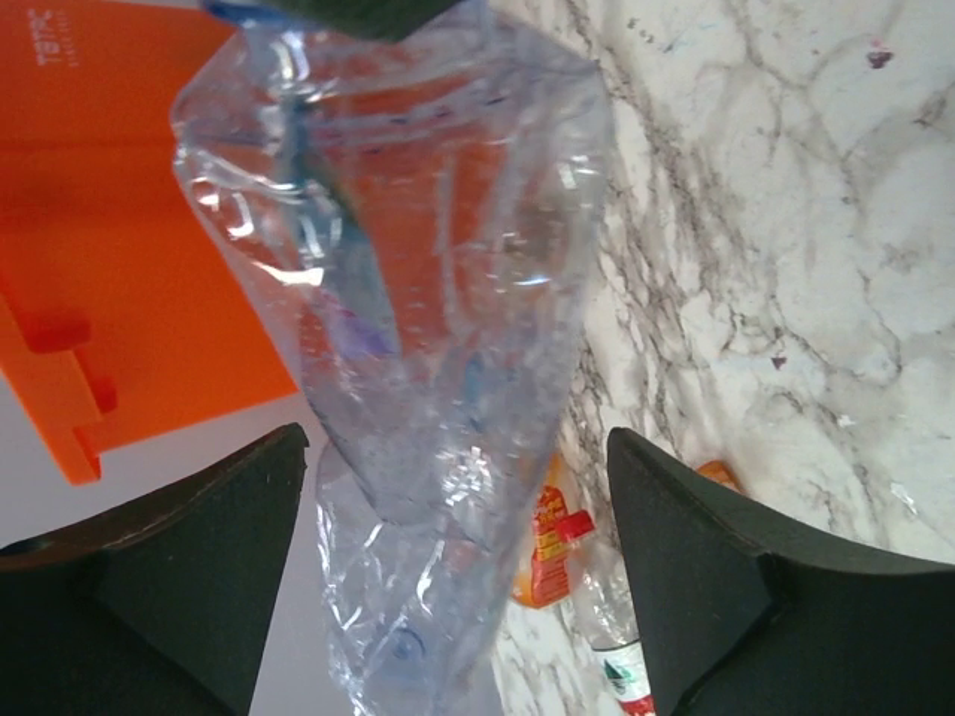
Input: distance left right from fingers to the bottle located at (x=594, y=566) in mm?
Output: 97 millimeters to the right.
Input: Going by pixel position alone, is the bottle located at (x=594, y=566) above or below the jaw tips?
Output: Below.
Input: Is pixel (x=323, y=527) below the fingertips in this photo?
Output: Yes.
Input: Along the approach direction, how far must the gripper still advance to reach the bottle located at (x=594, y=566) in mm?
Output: 97 millimeters.
